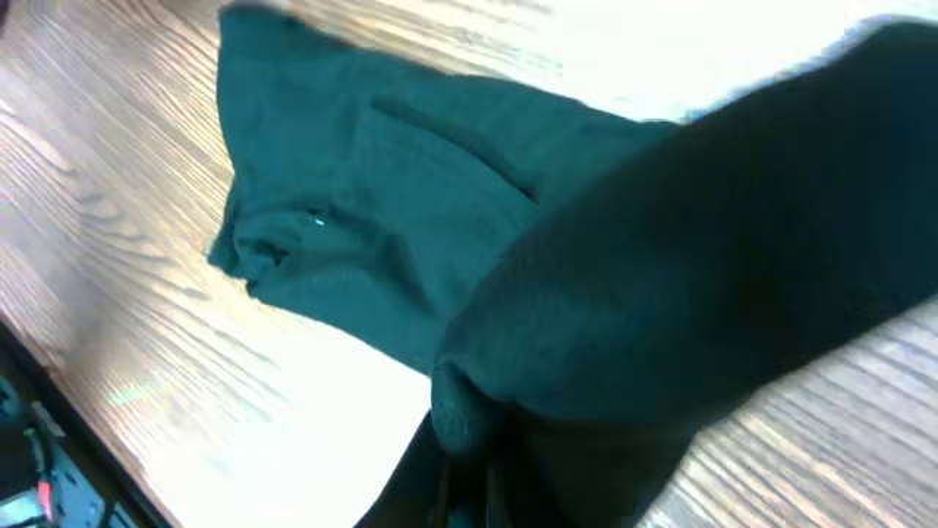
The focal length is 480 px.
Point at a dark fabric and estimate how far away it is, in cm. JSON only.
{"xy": [418, 156], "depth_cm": 24.8}
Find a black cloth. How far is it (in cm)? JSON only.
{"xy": [796, 235], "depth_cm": 18.1}
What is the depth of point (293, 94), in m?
0.281
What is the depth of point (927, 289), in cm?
17.8
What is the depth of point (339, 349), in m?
0.300
